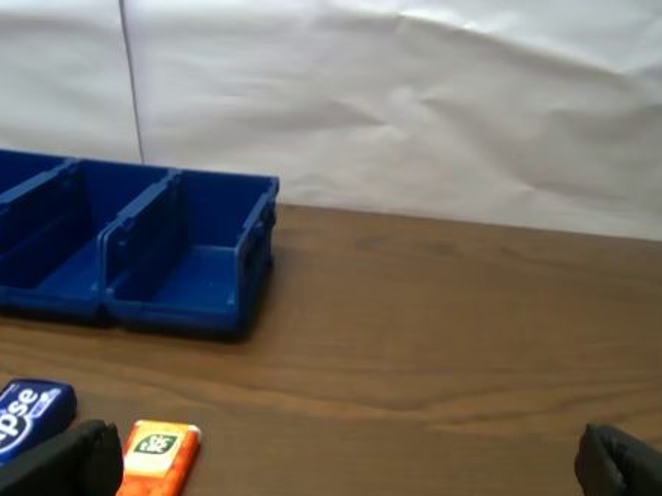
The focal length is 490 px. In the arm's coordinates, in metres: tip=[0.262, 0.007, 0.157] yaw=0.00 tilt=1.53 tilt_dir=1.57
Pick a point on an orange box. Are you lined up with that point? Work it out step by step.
Orange box: pixel (164, 442)
Going straight down, the gripper lands: below the image
Error right in the image ≈ -0.096 m
Error up in the image ≈ 0.116 m
Image right, in the arm's axes = (cos(yaw), sin(yaw)) = (cos(0.00), sin(0.00)) = (1.000, 0.000)
Image up, in the arm's axes = (-sin(yaw), cos(yaw)) = (0.000, 1.000)
Move = error right · image right + error up · image up = -0.096 · (1.000, 0.000) + 0.116 · (0.000, 1.000) = (-0.096, 0.116) m
New position = tip + move = (0.262, 0.007) + (-0.096, 0.116) = (0.166, 0.123) m
Length of the move = √((-0.096)² + 0.116²) = 0.151 m
Lined up (within 0.02 m)? 0.151 ≥ 0.02, so no
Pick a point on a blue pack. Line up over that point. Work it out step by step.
Blue pack: pixel (27, 415)
Going straight down, the gripper lands: below the image
Error right in the image ≈ -0.172 m
Error up in the image ≈ 0.120 m
Image right, in the arm's axes = (cos(yaw), sin(yaw)) = (cos(0.00), sin(0.00)) = (1.000, 0.000)
Image up, in the arm's axes = (-sin(yaw), cos(yaw)) = (0.000, 1.000)
Move = error right · image right + error up · image up = -0.172 · (1.000, 0.000) + 0.120 · (0.000, 1.000) = (-0.172, 0.120) m
New position = tip + move = (0.262, 0.007) + (-0.172, 0.120) = (0.090, 0.127) m
Length of the move = √((-0.172)² + 0.120²) = 0.210 m
Lined up before the move (within 0.02 m)? 0.210 ≥ 0.02, so no
